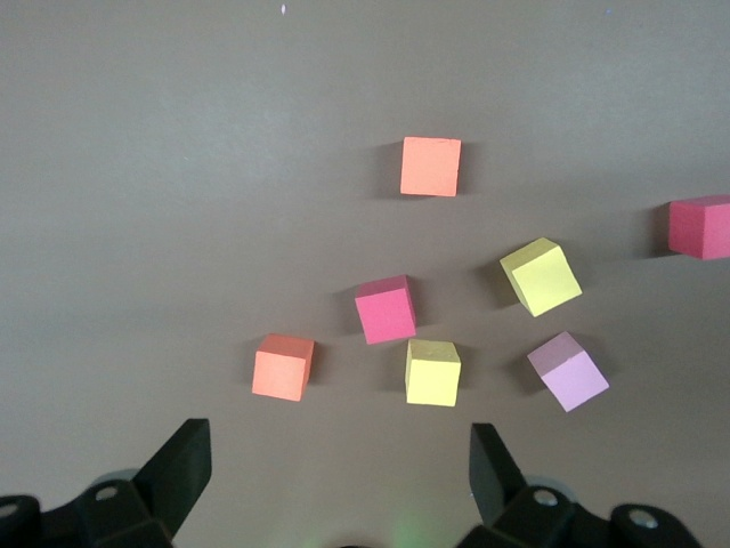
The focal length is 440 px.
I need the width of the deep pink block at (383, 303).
roughly 6.2 centimetres
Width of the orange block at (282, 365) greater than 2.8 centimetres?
yes
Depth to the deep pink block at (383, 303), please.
roughly 51.6 centimetres
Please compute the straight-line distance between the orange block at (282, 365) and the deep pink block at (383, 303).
roughly 15.1 centimetres
